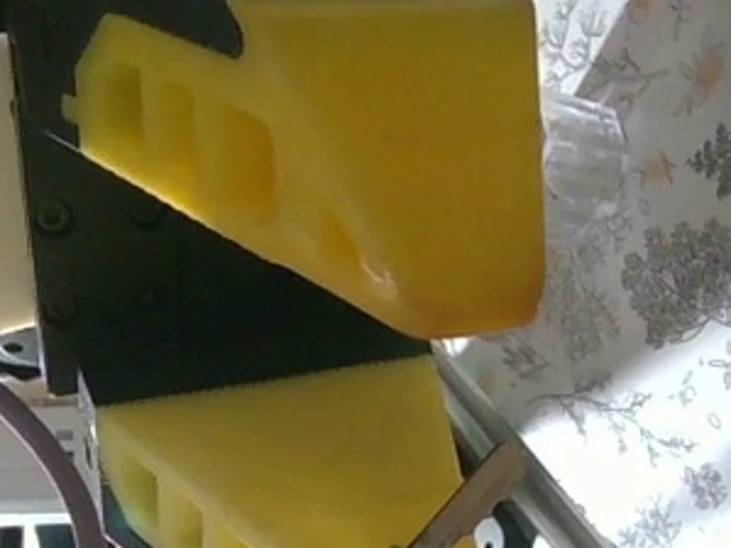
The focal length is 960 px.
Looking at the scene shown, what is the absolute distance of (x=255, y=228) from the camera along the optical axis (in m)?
0.10

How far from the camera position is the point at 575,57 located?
477mm

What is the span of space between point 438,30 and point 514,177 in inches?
0.65

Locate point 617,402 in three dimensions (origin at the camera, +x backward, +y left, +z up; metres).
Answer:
(-0.426, -0.111, -0.057)

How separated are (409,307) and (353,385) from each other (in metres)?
0.07

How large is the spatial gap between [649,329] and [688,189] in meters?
0.06

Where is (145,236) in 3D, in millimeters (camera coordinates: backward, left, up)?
(-158, 37, 6)

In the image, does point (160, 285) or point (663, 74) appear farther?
point (663, 74)

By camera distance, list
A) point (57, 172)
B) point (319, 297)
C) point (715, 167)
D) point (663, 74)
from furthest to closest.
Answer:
point (663, 74) > point (715, 167) > point (319, 297) > point (57, 172)

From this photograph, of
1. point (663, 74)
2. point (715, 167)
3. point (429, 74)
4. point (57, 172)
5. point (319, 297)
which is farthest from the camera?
point (663, 74)

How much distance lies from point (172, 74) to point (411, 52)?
29 mm

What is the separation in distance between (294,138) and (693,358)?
329mm

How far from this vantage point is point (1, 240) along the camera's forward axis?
6.28 inches

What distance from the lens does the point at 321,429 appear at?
0.479ft

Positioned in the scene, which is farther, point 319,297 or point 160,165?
point 319,297

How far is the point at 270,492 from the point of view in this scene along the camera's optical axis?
5.19 inches

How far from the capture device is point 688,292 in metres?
0.40

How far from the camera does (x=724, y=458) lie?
14.56 inches

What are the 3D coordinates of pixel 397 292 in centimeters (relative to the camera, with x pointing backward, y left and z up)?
(-9.0, -0.3, -0.2)

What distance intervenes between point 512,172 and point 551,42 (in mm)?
418

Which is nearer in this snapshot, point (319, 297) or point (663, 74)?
point (319, 297)

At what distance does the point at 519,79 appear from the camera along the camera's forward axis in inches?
3.92

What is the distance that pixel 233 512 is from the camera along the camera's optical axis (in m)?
0.13
